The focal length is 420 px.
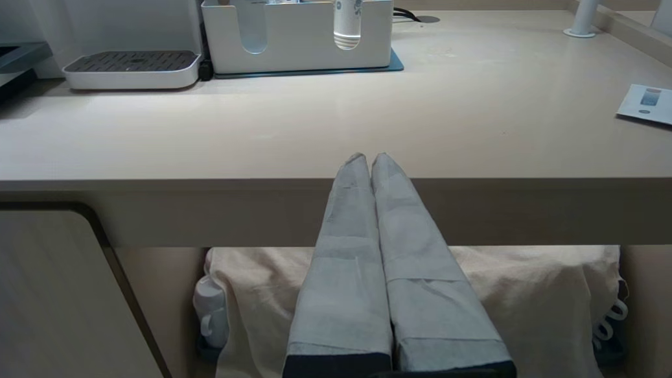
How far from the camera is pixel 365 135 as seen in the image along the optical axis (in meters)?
0.499

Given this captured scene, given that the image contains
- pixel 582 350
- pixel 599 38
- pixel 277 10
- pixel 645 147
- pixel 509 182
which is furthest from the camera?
pixel 599 38

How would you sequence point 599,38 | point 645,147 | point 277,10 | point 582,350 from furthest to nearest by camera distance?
point 599,38
point 582,350
point 277,10
point 645,147

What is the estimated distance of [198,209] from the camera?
1.493ft

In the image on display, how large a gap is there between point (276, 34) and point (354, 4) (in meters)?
0.123

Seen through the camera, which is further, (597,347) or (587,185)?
(597,347)

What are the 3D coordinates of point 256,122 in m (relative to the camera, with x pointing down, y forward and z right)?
(-0.083, 0.530, -0.102)

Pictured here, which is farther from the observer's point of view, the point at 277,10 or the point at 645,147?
the point at 277,10

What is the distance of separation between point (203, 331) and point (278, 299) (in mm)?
138

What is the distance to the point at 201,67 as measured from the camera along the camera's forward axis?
643 mm

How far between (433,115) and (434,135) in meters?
0.052

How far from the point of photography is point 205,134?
1.659 ft

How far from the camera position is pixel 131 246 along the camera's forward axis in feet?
1.772

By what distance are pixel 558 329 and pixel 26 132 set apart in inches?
33.36

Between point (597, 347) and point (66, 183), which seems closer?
point (66, 183)

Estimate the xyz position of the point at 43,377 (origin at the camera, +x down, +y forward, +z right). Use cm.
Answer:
(29.7, 65.4, -46.3)

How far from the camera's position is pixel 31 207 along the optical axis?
1.474 ft

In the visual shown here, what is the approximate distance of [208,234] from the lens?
47.9 cm

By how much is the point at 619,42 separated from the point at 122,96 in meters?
0.865

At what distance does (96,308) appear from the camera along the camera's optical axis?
1.798 feet

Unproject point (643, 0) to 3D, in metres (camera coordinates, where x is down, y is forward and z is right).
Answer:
(-0.425, 0.956, 0.693)

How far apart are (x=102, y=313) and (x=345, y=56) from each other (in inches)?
19.79

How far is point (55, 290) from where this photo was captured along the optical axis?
52.7 cm
